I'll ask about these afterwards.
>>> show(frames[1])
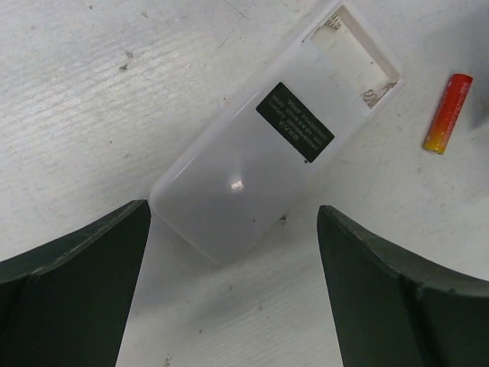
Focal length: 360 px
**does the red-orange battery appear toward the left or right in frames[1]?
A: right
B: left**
A

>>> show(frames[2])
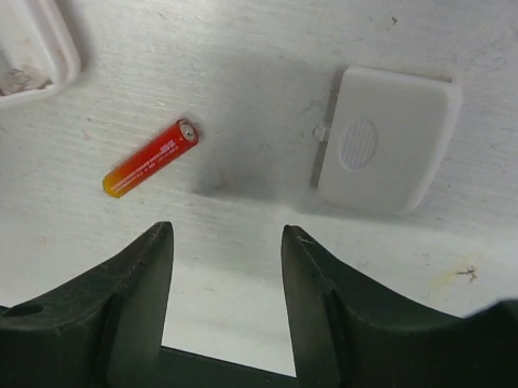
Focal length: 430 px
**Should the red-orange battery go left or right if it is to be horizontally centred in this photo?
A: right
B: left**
A

